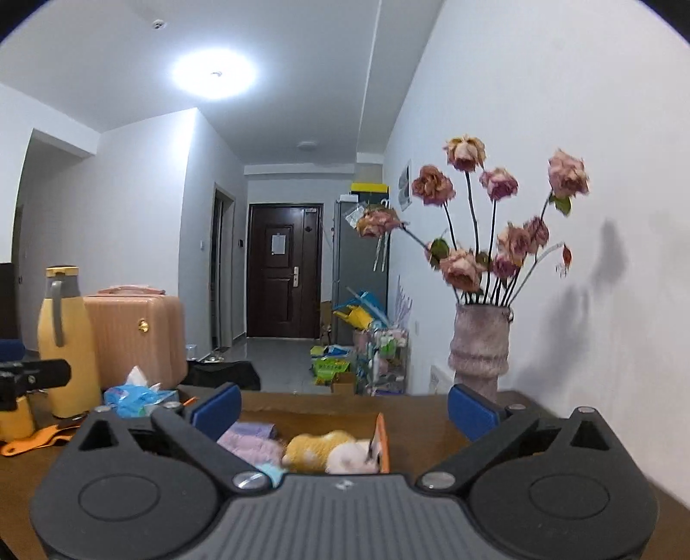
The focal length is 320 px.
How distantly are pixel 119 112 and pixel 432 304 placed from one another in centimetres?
337.5

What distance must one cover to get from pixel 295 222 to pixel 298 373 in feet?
8.06

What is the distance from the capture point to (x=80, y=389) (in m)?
0.46

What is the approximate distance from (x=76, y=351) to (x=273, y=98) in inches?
112.81

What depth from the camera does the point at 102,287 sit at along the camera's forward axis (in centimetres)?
251.6

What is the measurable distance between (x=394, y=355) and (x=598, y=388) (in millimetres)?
1655

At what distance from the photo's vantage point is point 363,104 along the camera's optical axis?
2410 mm

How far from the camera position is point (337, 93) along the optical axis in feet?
7.86

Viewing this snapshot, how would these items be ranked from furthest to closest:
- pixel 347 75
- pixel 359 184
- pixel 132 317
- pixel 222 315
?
pixel 222 315 > pixel 359 184 > pixel 347 75 > pixel 132 317

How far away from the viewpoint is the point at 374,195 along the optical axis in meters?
3.11

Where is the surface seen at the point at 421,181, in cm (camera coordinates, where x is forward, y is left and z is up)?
(50.1, -12.6, 21.9)

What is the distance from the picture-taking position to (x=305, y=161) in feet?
13.80

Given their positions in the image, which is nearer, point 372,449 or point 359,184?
point 372,449

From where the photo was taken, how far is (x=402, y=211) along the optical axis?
7.974 ft

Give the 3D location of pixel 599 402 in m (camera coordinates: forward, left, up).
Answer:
(0.452, -0.483, -0.176)

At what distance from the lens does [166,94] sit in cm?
205.9

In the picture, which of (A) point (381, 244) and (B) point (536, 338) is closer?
(B) point (536, 338)

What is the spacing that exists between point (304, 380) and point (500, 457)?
307.1cm

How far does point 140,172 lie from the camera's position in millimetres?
2443

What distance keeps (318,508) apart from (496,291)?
0.61 m

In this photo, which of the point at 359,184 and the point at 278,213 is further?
the point at 278,213

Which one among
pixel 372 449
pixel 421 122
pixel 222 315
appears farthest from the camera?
pixel 222 315

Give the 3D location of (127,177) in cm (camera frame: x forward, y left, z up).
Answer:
(243.5, 216.9, 132.5)
